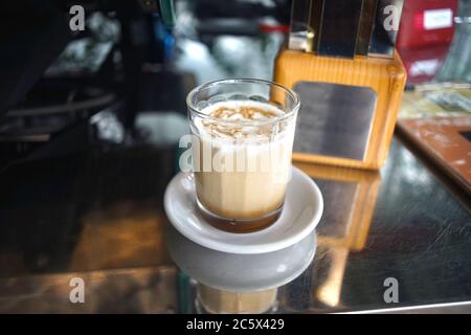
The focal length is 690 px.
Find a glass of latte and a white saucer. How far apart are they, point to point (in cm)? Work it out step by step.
Glass of latte: pixel (242, 151), depth ~ 47.7 cm
White saucer: pixel (248, 242), depth ~ 48.6 cm
Difference in the image plane ~ 6.4 cm
Depth difference = 48.6 - 47.7 = 0.9 cm
Distance = sqrt(difference in the image plane**2 + depth difference**2) = sqrt(6.4**2 + 0.9**2) = 6.5 cm
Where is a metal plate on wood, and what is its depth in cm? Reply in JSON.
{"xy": [334, 119], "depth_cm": 57.6}
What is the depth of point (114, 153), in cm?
62.6
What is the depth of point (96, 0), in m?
0.659
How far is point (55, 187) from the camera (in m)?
0.577
